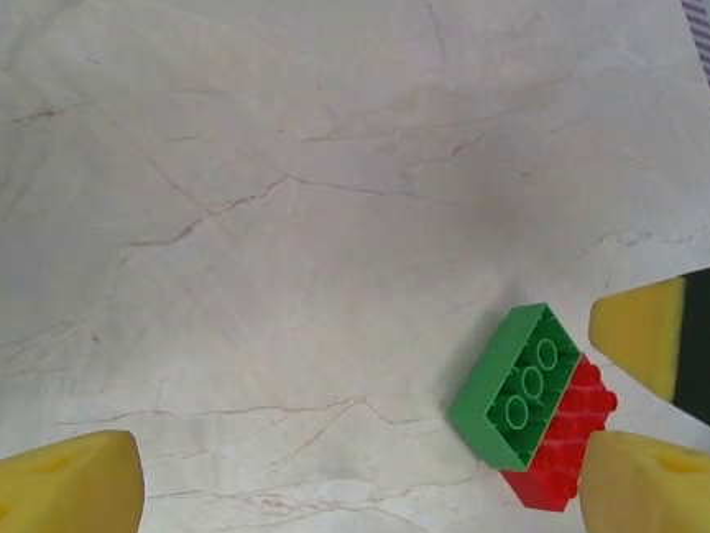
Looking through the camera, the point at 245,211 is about 225 millimeters away.
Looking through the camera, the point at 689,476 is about 77 millimeters away.
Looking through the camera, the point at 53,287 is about 183 millimeters away.
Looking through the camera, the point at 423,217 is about 276 millimeters away.
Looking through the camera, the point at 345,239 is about 249 millimeters away.
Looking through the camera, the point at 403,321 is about 259 millimeters away.
